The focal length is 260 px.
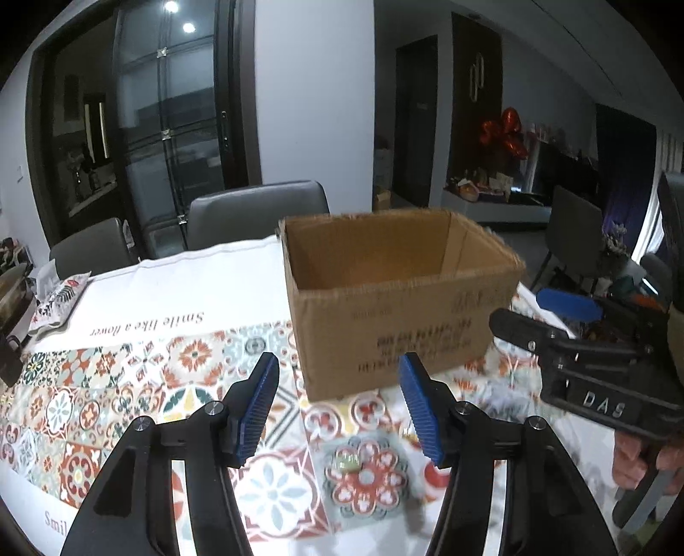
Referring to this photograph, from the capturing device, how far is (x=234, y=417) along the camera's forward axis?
0.249 ft

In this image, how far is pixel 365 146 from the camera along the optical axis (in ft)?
4.059

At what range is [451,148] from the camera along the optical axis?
2.061 meters

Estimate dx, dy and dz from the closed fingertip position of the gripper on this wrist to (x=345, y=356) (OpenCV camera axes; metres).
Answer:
(0.006, 0.023, 0.095)

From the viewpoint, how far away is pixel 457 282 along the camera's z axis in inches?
7.92

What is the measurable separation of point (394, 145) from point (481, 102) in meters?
1.482

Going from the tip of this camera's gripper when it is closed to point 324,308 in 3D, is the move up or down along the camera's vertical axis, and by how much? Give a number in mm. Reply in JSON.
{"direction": "up", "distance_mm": 22}

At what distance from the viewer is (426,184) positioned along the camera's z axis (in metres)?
2.663

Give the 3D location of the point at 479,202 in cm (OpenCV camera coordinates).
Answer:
(126.4, -79.4, 202.9)

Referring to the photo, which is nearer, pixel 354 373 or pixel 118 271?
pixel 354 373

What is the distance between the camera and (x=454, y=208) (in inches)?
86.78

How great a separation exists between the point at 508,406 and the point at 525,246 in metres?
2.685

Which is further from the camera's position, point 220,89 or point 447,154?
point 447,154

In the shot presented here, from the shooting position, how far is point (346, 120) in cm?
112.7

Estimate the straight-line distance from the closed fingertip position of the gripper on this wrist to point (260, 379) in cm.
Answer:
4.5

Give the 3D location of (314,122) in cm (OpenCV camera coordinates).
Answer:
(-12.0, -82.6, 109.8)

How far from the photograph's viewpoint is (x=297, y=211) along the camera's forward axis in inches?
25.19

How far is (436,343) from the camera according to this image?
24.8 cm

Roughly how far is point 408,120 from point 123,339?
3.384 m

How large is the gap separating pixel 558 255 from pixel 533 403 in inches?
56.57

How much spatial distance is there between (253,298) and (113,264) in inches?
22.30

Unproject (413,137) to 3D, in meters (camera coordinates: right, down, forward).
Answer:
(0.885, -1.821, 2.665)

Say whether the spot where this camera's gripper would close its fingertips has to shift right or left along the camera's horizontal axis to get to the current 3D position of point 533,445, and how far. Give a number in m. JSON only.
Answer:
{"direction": "right", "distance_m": 0.062}

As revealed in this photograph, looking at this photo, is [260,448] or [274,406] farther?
[274,406]

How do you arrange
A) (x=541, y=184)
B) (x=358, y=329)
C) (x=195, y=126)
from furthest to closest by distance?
(x=541, y=184), (x=195, y=126), (x=358, y=329)

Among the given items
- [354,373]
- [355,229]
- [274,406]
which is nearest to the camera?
[354,373]

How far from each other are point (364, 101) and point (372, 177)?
1.434ft
